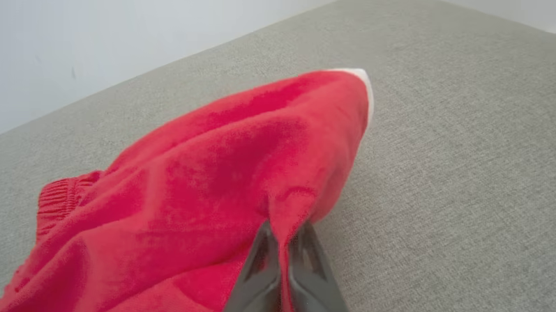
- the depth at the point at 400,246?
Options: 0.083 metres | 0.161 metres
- 0.161 metres
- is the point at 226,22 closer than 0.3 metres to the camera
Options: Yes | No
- No
